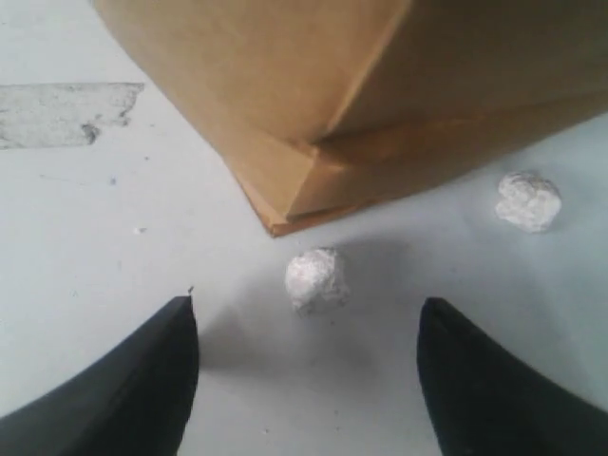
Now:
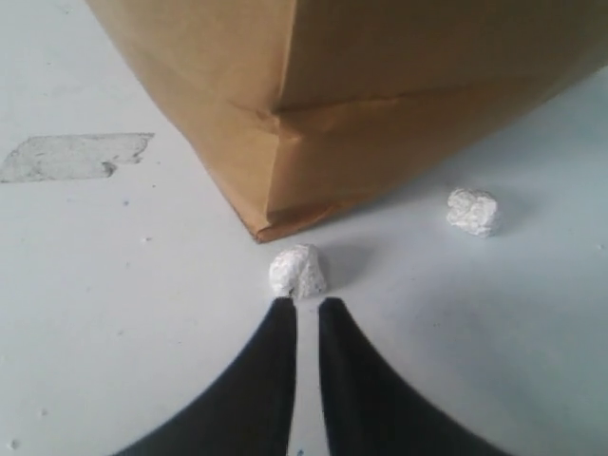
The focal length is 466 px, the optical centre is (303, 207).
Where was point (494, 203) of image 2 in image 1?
[558, 202]
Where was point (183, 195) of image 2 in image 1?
[183, 171]
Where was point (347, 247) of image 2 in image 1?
[376, 244]
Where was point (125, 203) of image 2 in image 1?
[113, 182]
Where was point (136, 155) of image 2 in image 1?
[123, 114]
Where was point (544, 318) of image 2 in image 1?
[592, 334]
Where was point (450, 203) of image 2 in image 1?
[503, 192]
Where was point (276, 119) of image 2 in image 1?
[315, 149]
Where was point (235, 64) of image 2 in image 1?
[259, 77]
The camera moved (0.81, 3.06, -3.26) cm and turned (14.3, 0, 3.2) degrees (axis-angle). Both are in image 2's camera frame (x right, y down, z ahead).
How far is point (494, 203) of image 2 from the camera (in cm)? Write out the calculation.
Match in image 1: (558, 202)
Lens distortion: small
Corrected for the turn = (558, 202) rotated by (-14.3, 0, -3.2) degrees = (567, 306)
Shift in y = 306 − 203 = 103 px
Pixels from centre = 306 − 207 = 99 px
Depth = (focal length × move down − pixels from centre × move ahead) / shift = (466 × 3.06 − 99 × (-3.26)) / 103 = (1425.96 − (-322.74)) / 103 = 1748.7 / 103 = 17.0 cm
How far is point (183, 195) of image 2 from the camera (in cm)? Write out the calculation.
Match in image 1: (183, 171)
Lens distortion: small
Corrected for the turn = (183, 171) rotated by (-14.3, 0, -3.2) degrees = (183, 295)
Shift in y = 295 − 195 = 100 px
Pixels from centre = 295 − 207 = 88 px
Depth = (focal length × move down − pixels from centre × move ahead) / shift = (466 × 3.06 − 88 × (-3.26)) / 100 = (1425.96 − (-286.88)) / 100 = 1712.84 / 100 = 17.1 cm
